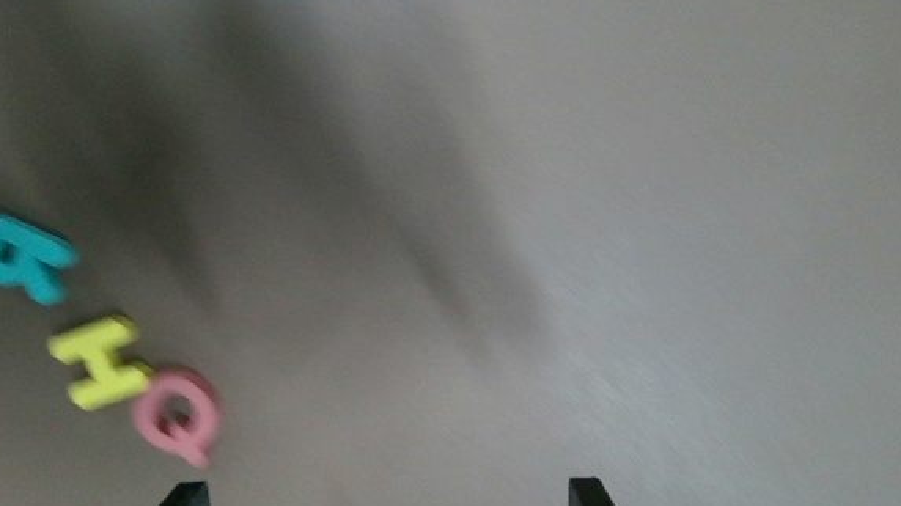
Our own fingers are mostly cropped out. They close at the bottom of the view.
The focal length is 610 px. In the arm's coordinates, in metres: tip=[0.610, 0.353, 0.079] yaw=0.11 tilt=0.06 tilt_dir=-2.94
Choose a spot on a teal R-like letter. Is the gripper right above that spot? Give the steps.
Teal R-like letter: at (16, 255)
Where the gripper would land: (413, 391)
Error right in the picture ≈ -0.157 m
Error up in the picture ≈ 0.057 m
Picture right, in the arm's axes = (cos(yaw), sin(yaw)) = (cos(0.11), sin(0.11)) = (0.994, 0.110)
Picture up, in the arm's axes = (-sin(yaw), cos(yaw)) = (-0.110, 0.994)
Move = error right · picture right + error up · picture up = -0.157 · (0.994, 0.110) + 0.057 · (-0.110, 0.994) = (-0.162, 0.039) m
Target = tip + move = (0.610, 0.353) + (-0.162, 0.039) = (0.448, 0.392) m
Length of the move = √((-0.162)² + 0.039²) = 0.167 m
Lined up (within 0.02 m)? 0.167 ≥ 0.02, so no
